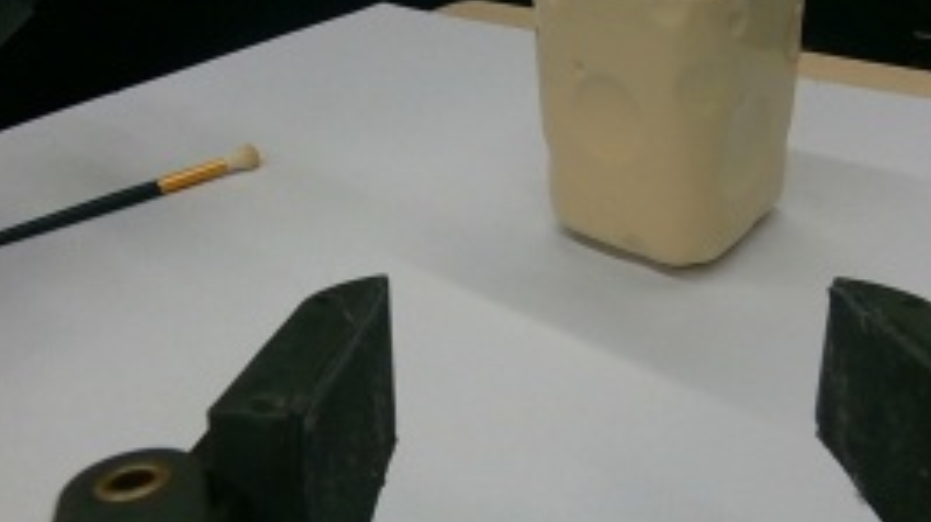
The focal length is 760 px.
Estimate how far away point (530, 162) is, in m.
0.392
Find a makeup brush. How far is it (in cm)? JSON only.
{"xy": [243, 159], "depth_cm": 40.9}
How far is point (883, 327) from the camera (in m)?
0.086
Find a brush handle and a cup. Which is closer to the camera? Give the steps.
Brush handle: at (134, 194), depth ≈ 39.0 cm
Cup: at (666, 5), depth ≈ 23.8 cm
Depths: 23.8 < 39.0
Closer to the camera: cup
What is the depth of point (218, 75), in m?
0.542
